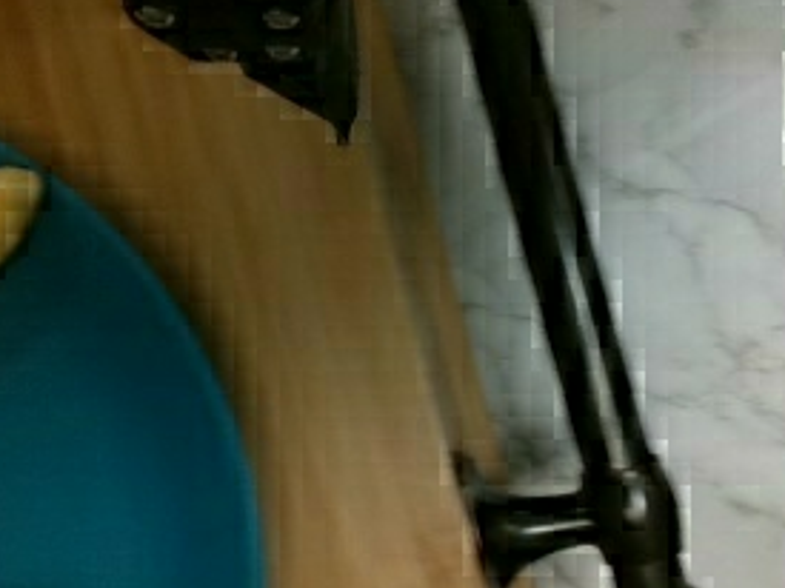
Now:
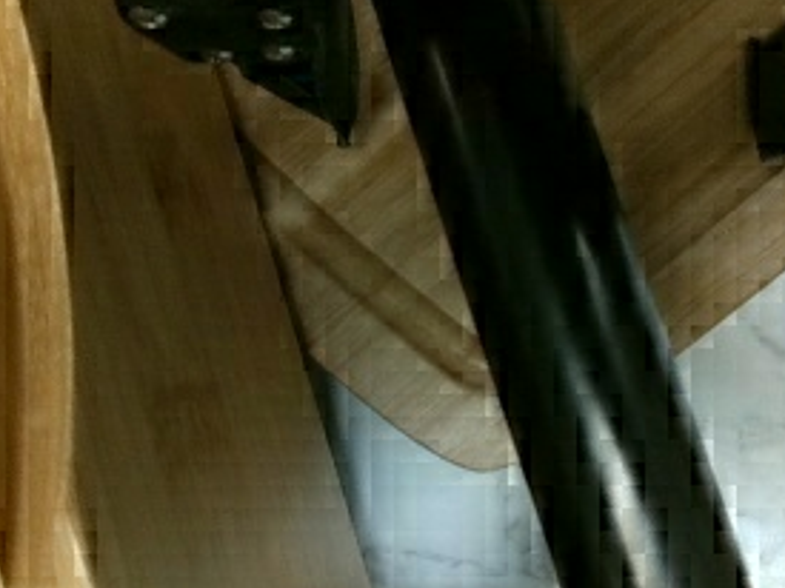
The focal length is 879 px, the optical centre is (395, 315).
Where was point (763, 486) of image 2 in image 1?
out of view
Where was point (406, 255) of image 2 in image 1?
out of view
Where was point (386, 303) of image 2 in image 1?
out of view
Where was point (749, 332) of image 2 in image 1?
out of view
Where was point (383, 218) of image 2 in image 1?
out of view
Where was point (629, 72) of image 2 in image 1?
out of view
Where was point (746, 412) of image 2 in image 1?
out of view
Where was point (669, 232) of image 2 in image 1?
out of view
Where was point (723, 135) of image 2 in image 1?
out of view
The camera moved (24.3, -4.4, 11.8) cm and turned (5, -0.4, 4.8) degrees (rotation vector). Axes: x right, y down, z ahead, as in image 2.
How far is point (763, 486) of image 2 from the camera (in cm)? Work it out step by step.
Same point in image 1: out of view, so can't triangulate
Estimated depth ≈ 18.3 cm
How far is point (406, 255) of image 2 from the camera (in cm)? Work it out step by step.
Same point in image 1: out of view, so can't triangulate
Estimated depth ≈ 18.9 cm
